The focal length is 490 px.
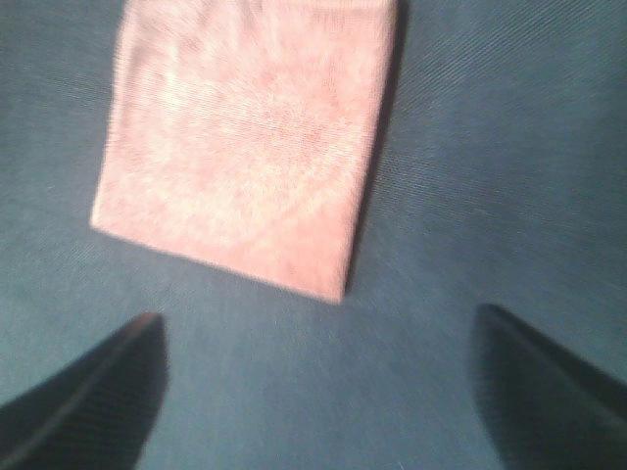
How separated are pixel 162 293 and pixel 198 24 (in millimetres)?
168

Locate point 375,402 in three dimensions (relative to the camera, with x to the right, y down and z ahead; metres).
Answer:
(0.035, 0.105, 0.279)

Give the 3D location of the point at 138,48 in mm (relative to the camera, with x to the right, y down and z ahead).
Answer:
(-107, -104, 302)

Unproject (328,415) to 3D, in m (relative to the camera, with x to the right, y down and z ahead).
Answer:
(0.009, 0.116, 0.289)

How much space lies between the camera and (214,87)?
28.6 cm

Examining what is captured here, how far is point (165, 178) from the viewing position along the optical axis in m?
0.304

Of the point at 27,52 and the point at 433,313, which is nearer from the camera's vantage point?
the point at 433,313

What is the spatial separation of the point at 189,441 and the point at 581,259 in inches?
10.23

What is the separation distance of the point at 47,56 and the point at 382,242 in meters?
0.257

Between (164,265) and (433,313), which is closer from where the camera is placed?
(433,313)

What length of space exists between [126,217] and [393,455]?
21.7 cm

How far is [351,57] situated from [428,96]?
4.5 cm

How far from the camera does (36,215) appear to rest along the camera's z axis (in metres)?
0.350

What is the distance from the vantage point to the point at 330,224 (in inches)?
10.59

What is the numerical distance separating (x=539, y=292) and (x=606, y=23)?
0.422ft

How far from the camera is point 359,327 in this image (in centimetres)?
27.8

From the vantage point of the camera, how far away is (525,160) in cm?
24.2

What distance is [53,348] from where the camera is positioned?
0.356 metres

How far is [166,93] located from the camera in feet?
0.976

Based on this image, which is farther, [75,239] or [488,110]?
[75,239]

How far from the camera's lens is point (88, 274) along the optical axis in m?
0.339
